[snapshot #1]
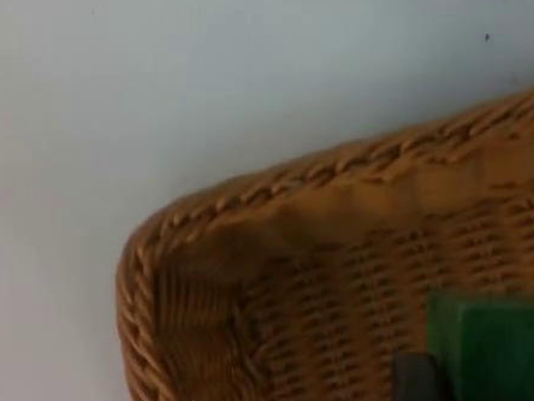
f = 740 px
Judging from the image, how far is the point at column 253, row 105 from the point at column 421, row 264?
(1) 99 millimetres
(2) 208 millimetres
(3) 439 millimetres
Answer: 1
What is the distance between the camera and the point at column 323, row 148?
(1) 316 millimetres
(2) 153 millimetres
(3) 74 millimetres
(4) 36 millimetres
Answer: 1
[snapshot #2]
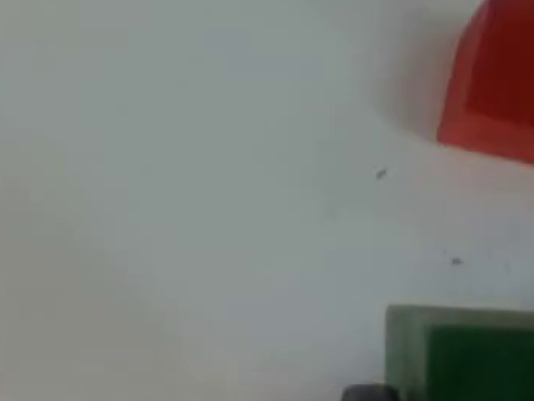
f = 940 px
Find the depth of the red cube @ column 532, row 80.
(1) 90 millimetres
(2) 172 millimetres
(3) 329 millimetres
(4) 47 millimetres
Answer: 3
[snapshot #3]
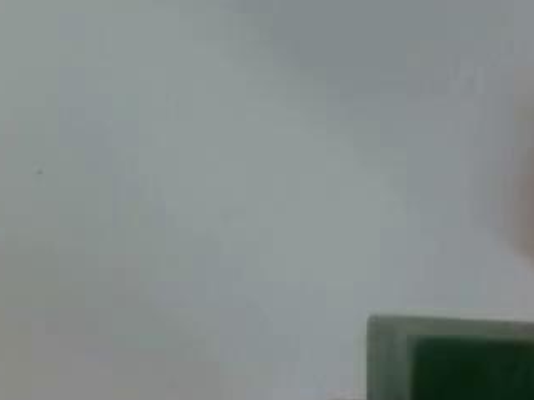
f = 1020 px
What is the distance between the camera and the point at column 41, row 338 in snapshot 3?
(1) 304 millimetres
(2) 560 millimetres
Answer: 1
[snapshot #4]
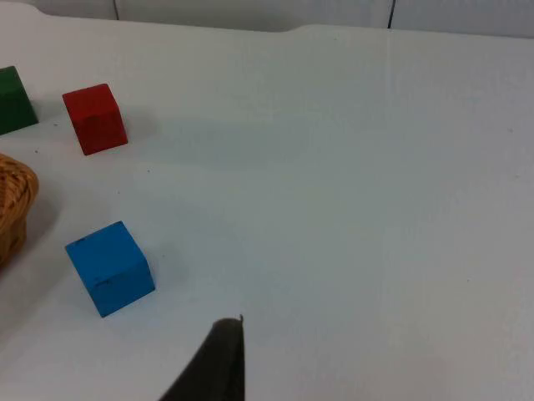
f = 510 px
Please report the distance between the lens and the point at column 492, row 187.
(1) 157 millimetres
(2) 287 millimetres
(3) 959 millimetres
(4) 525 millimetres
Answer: 4
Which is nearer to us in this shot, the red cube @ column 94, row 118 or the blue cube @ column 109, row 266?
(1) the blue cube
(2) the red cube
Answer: 1
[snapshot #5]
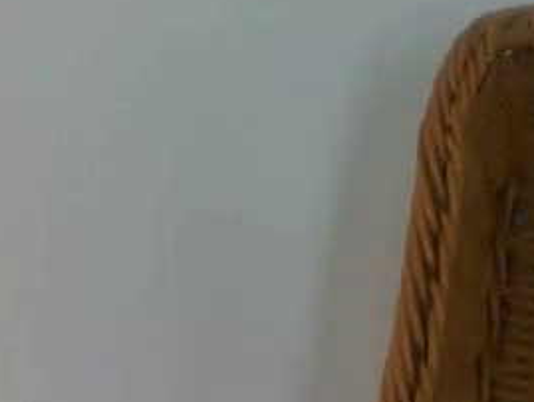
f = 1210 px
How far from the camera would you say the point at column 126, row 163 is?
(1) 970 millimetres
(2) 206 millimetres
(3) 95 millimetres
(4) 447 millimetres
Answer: 4
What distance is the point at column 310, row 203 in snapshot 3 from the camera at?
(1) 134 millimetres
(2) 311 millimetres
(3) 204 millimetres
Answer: 2
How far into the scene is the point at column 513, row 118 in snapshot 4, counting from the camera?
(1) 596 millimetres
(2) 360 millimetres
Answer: 1
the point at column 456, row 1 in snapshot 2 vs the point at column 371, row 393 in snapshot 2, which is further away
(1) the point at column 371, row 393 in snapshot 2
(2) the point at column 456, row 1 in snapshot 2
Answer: 2
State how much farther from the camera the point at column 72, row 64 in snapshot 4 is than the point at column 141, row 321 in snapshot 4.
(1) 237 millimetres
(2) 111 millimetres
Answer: 1
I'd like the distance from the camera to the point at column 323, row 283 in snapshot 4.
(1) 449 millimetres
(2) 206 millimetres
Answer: 1
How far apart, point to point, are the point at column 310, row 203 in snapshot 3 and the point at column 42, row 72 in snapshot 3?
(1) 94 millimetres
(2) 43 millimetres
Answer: 1
